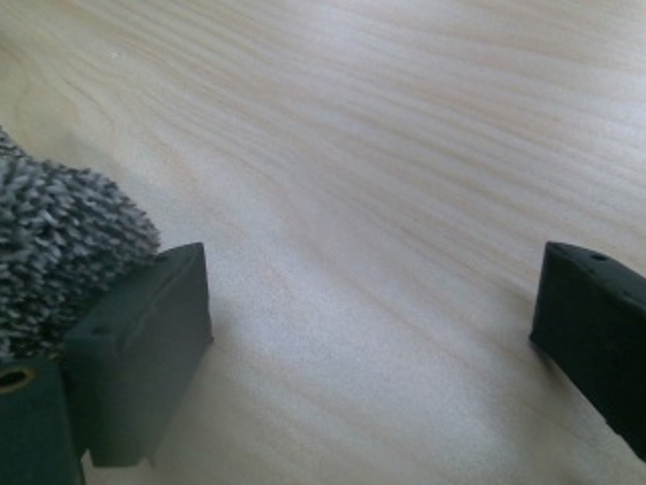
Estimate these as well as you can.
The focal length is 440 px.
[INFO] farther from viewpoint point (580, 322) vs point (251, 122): Point (251, 122).
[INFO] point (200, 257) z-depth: 8.4 cm.
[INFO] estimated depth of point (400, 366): 9.8 cm.
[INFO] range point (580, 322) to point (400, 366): 3.8 cm.
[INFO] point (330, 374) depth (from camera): 9.8 cm.
